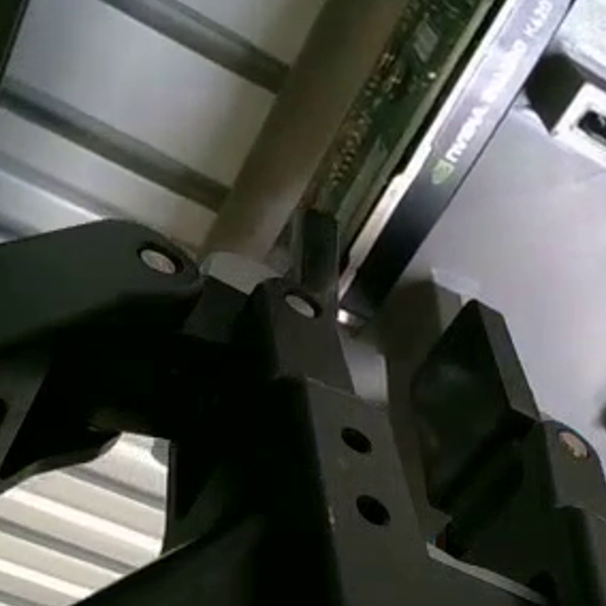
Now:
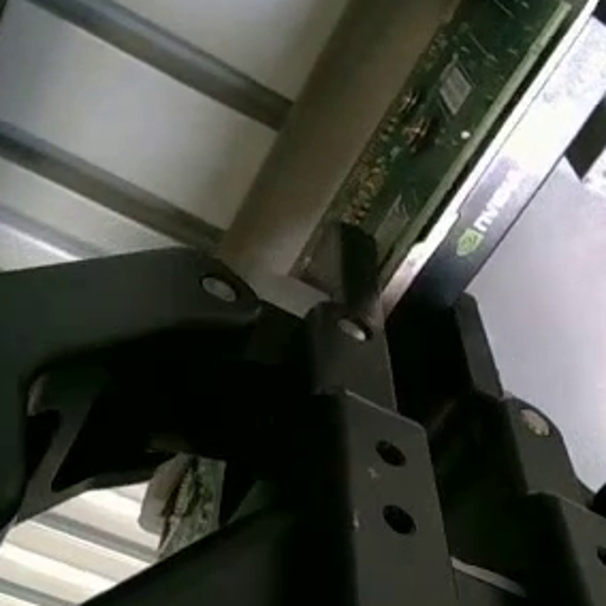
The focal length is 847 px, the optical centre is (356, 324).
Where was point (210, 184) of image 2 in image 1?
[216, 145]
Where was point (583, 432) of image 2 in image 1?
[563, 380]
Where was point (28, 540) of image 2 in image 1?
[55, 491]
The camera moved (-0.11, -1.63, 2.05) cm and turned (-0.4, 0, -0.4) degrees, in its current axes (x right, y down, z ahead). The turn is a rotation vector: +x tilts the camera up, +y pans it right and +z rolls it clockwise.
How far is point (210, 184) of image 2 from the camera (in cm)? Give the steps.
In image 1: (216, 145)
Lens distortion: small
With the camera's turn undone = (216, 145) rotated by (0.4, 0, 0.4) degrees = (217, 138)
Shift in y = 138 - 184 = -46 px
Pixels from centre = 138 - 324 = -186 px
Depth = (focal length * move down - pixels from centre * move ahead) / shift = (847 * (-1.63) - (-186) * 2.05) / (-46) = (-1380.61 - (-381.3)) / (-46) = -999.31 / (-46) = 21.7 cm
